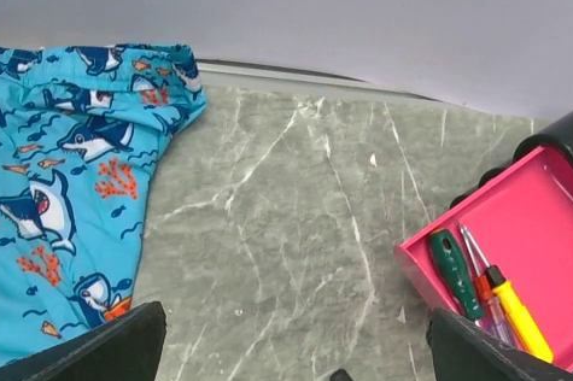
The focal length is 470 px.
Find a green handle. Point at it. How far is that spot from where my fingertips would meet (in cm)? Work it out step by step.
Where the fingertips would meet: pixel (296, 317), depth ≈ 14.9 cm
Green handle: pixel (450, 261), depth ≈ 41.9 cm
Ahead = object depth − fingertip depth = 41.9 − 14.9 = 27.0 cm
Right of the fingertips ≈ 12.6 cm
Down from the fingertips ≈ -1.8 cm
Total distance = √(ahead² + right² + down²) = √(27.0² + 12.6² + (-1.8)²) = 29.8 cm
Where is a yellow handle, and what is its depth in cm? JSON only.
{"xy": [532, 341], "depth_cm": 41.4}
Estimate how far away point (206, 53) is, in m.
0.550
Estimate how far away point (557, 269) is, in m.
0.441
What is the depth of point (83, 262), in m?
0.424
